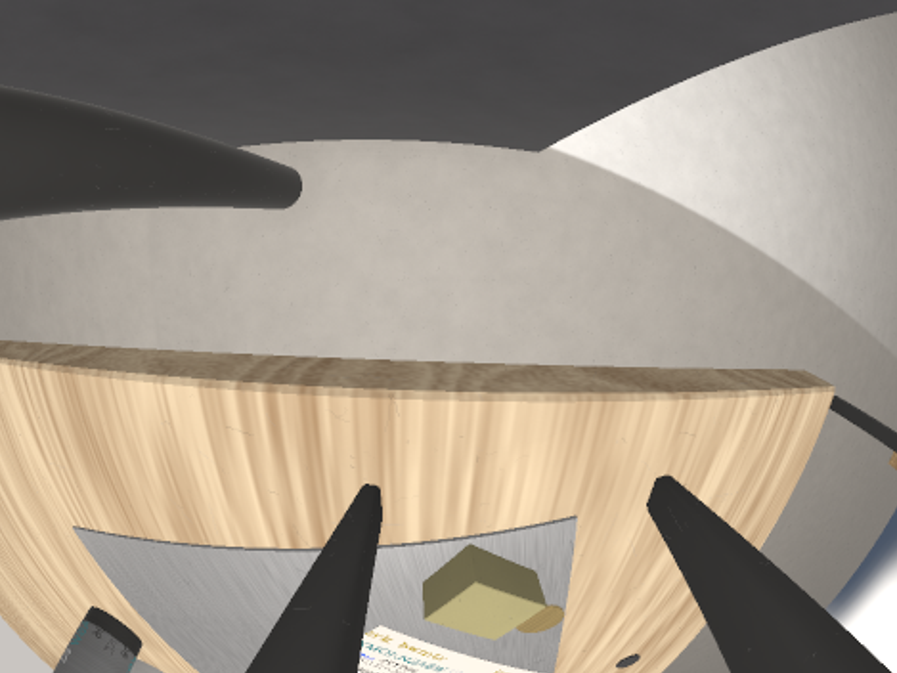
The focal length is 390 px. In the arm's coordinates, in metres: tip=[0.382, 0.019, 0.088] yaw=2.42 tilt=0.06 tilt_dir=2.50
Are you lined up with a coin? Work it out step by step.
Coin: pixel (542, 620)
Where the gripper would land: (517, 478)
Error right in the picture ≈ 0.023 m
Error up in the picture ≈ -0.089 m
Picture right, in the arm's axes = (cos(yaw), sin(yaw)) = (cos(2.42), sin(2.42)) = (-0.751, 0.661)
Picture up, in the arm's axes = (-sin(yaw), cos(yaw)) = (-0.661, -0.751)
Move = error right * picture right + error up * picture up = 0.023 * (-0.751, 0.661) + (-0.089) * (-0.661, -0.751) = (0.042, 0.082) m
Target = tip + move = (0.382, 0.019) + (0.042, 0.082) = (0.424, 0.101) m
Distance to move = sqrt(0.042^2 + 0.082^2) = 0.092 m
Lined up (within 0.02 m)? 0.092 >= 0.02, so no
